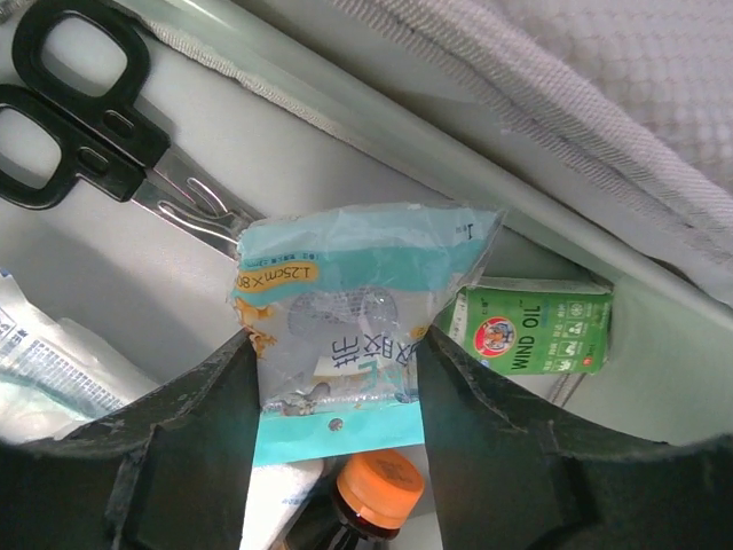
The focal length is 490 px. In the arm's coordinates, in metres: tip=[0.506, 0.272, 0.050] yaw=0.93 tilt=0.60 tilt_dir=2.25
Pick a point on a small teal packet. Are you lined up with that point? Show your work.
Small teal packet: pixel (354, 272)
Going straight down, the gripper lands at: (340, 331)
Gap right in the picture ≈ -0.001 m
Gap up in the picture ≈ 0.028 m
Picture right, in the arm's axes = (cos(yaw), sin(yaw)) = (cos(0.93), sin(0.93)) = (0.598, 0.802)
Picture up, in the arm's axes = (-sin(yaw), cos(yaw)) = (-0.802, 0.598)
Move = gap right × picture right + gap up × picture up = -0.001 × (0.598, 0.802) + 0.028 × (-0.802, 0.598) = (-0.023, 0.016) m
Target = tip + move = (0.506, 0.272) + (-0.023, 0.016) = (0.483, 0.288) m
Distance to move = √((-0.023)² + 0.016²) = 0.028 m
Lined up (within 0.02 m)? 0.028 ≥ 0.02, so no
